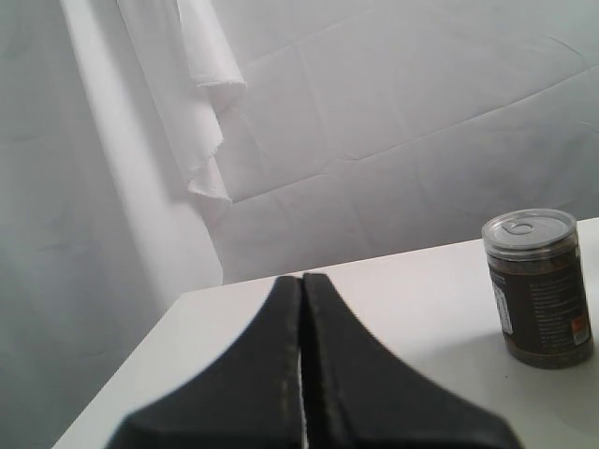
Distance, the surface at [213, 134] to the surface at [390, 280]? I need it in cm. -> 37.5cm.
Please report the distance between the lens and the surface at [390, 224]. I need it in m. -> 0.760m.
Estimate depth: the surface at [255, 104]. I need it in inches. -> 29.1in.
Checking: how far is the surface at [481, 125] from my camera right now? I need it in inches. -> 26.9in.
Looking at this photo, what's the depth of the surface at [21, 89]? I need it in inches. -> 29.8in.
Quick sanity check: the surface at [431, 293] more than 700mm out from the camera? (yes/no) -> No.
